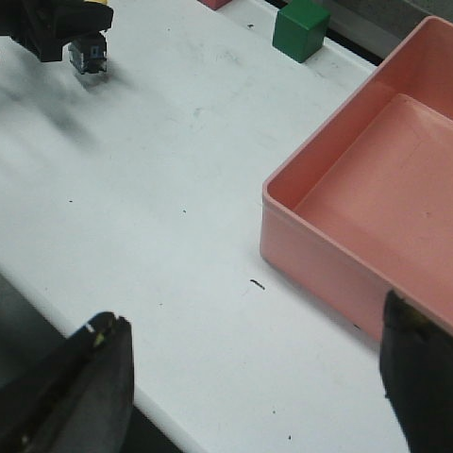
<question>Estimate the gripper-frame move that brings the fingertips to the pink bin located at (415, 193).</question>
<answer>17.6 cm right; 8.1 cm down; 37.5 cm forward</answer>
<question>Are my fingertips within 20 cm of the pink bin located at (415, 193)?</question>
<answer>nope</answer>
